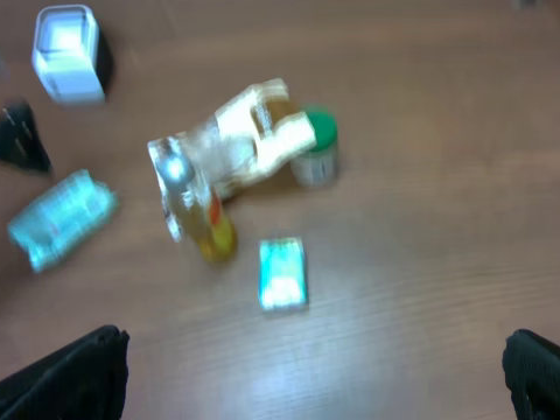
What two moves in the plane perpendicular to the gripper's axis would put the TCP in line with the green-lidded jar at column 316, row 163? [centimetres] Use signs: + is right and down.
-1.3, 7.7
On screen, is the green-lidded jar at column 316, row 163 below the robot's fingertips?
no
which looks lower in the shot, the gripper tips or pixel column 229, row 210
the gripper tips
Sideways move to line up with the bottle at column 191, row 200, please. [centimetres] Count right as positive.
-13.3
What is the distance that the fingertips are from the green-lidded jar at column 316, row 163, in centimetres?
39.6
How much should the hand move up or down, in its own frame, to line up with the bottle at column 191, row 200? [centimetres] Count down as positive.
7.6
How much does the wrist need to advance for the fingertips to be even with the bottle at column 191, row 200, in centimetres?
27.0
